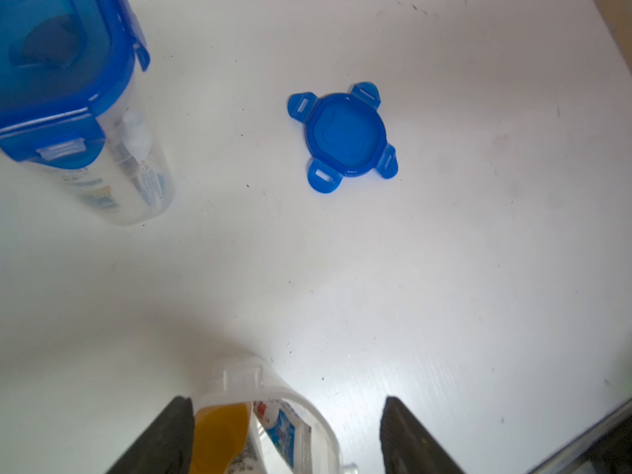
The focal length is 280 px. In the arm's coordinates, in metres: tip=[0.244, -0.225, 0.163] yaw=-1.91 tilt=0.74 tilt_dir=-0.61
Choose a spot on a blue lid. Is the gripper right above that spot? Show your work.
Blue lid: pixel (345, 132)
Going straight down, the gripper lands at: (245, 361)
Offset right in the image ≈ 0.092 m
Offset up in the image ≈ 0.205 m
Image right, in the arm's axes = (cos(yaw), sin(yaw)) = (cos(-1.91), sin(-1.91)) = (-0.333, -0.943)
Image up, in the arm's axes = (-sin(yaw), cos(yaw)) = (0.943, -0.333)
Move = offset right · image right + offset up · image up = 0.092 · (-0.333, -0.943) + 0.205 · (0.943, -0.333) = (0.163, -0.155) m
Target = tip + move = (0.244, -0.225) + (0.163, -0.155) = (0.407, -0.380) m
Distance to move = √(0.163² + (-0.155)²) = 0.225 m
Lined up (within 0.02 m)? 0.225 ≥ 0.02, so no
